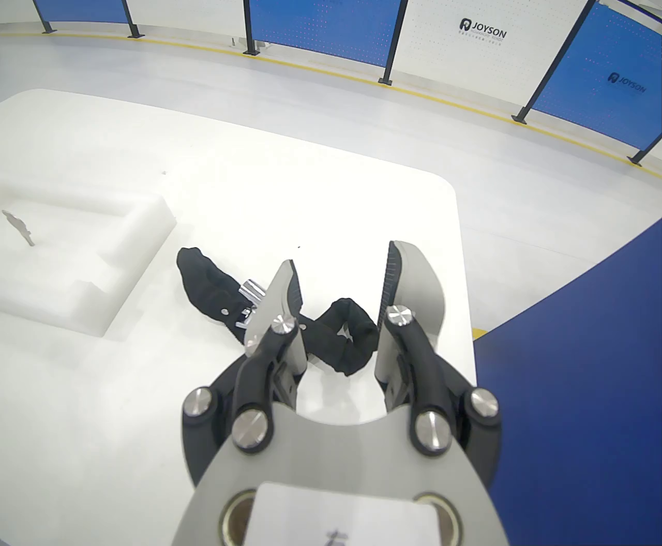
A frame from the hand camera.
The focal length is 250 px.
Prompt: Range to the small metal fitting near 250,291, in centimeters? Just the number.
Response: 23.4

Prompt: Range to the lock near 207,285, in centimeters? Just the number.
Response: 23.9

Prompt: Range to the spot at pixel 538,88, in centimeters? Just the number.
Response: 232.6

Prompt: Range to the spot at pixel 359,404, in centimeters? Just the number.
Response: 22.8

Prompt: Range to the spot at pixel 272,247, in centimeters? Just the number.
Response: 32.2

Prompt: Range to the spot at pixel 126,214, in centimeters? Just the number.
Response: 28.0

